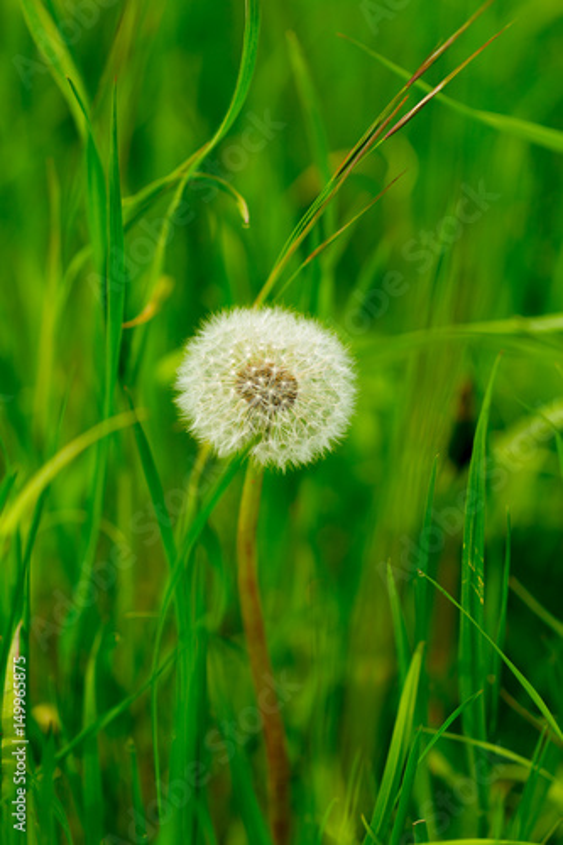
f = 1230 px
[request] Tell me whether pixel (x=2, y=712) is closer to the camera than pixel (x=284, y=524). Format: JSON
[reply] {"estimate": true}
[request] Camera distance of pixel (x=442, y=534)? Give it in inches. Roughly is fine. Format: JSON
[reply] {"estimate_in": 15}
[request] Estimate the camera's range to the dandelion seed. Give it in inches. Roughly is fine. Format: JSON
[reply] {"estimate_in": 12}
